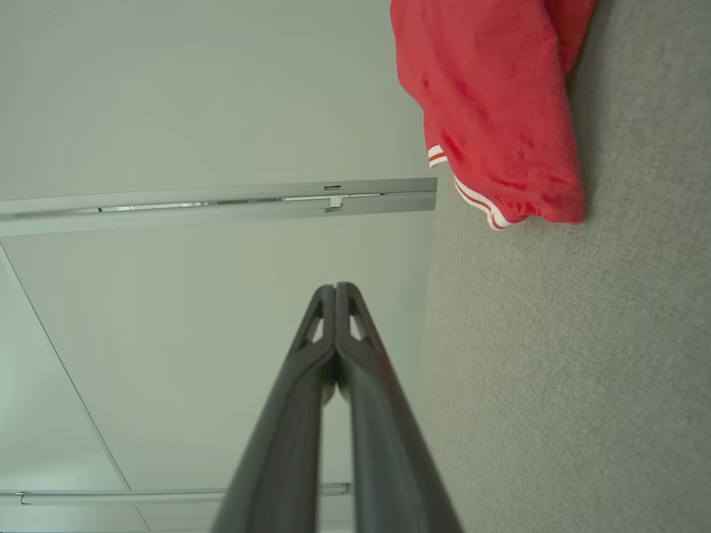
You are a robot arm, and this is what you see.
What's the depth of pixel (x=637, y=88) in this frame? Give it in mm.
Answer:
134 millimeters.
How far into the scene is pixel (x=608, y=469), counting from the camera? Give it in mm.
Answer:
165 millimeters.
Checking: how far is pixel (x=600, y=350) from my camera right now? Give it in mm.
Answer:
163 millimeters.
